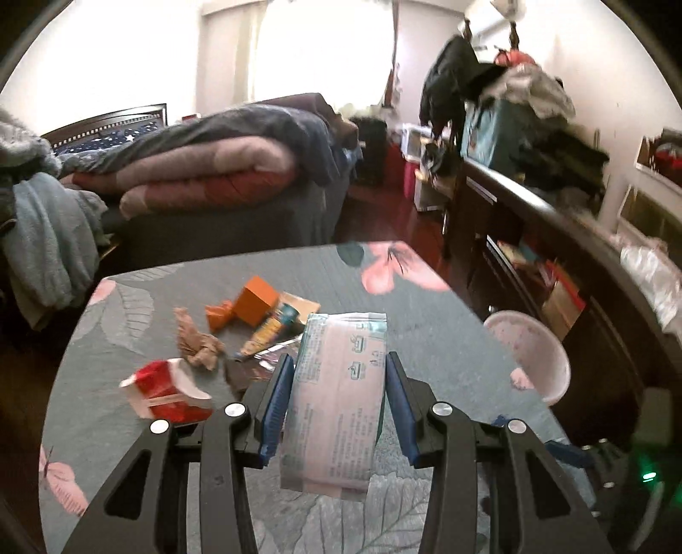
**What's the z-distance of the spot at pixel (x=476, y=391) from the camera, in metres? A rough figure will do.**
0.23 metres.

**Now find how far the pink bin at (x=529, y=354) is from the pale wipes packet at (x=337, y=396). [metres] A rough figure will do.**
0.58 metres.

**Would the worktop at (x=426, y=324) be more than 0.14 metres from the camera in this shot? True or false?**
True.

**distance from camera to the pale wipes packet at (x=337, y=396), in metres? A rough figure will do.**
0.10 metres.

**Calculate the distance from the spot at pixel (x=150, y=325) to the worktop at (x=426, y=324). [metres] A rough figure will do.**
0.35 metres.

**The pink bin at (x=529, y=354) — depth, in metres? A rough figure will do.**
0.46 metres.

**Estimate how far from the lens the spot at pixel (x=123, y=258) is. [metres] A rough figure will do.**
0.62 metres.

